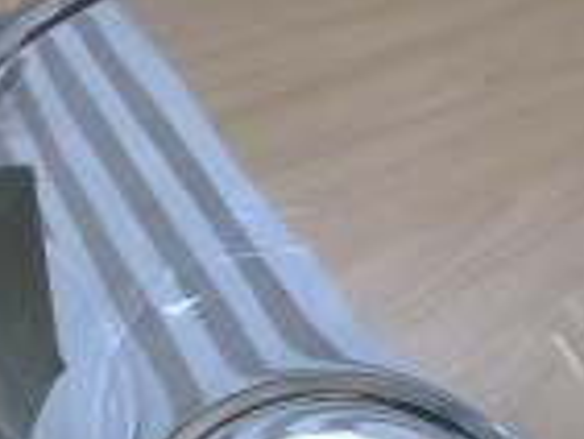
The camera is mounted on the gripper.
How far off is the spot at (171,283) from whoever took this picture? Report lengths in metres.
0.143
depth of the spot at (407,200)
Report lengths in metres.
0.147
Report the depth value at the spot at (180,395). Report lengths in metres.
0.153
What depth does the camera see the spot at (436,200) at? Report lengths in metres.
0.146
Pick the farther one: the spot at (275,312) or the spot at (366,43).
spot at (275,312)
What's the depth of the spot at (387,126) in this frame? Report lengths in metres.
0.139
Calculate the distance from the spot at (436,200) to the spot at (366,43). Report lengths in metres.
0.030
